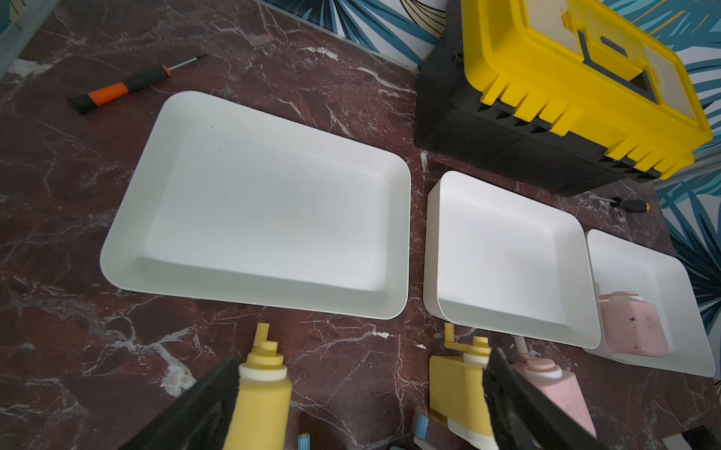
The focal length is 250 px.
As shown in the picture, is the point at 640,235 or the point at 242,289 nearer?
the point at 242,289

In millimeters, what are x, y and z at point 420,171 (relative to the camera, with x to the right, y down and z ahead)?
(91, -74, 380)

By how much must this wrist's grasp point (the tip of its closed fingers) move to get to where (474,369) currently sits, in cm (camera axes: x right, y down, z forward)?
(10.8, 7.7, 14.2)

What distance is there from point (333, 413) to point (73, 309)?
0.24 m

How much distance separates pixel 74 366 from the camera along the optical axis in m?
0.20

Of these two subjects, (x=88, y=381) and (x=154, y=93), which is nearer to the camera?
(x=88, y=381)

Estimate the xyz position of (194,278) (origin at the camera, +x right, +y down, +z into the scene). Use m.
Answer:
(-0.159, 0.049, 0.242)

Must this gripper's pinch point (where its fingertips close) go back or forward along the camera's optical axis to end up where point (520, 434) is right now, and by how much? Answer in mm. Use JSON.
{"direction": "back", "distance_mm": 18}

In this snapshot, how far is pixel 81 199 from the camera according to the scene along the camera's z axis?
0.23 metres

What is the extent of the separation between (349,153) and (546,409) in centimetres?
28.9

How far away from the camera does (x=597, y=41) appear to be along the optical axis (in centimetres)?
28.4

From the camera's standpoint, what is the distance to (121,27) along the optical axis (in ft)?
0.96

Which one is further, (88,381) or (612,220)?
(612,220)

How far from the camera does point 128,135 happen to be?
0.26 metres

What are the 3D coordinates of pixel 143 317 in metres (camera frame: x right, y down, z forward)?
(-0.194, 0.078, 0.225)

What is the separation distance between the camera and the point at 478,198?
1.265 feet

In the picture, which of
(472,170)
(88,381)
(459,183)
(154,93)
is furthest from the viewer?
(472,170)

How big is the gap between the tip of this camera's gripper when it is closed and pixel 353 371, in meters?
0.20

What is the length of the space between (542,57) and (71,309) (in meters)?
0.47

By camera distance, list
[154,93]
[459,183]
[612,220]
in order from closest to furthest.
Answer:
[154,93]
[459,183]
[612,220]

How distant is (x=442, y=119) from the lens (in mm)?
321

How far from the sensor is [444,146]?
0.37 m

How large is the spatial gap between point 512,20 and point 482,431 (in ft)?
1.15

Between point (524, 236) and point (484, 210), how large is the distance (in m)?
0.08

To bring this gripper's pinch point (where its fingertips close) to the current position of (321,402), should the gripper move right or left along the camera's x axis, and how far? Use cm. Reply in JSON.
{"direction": "left", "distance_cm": 3.9}

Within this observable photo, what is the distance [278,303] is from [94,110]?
0.876 ft

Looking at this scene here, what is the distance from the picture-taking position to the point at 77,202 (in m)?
0.23
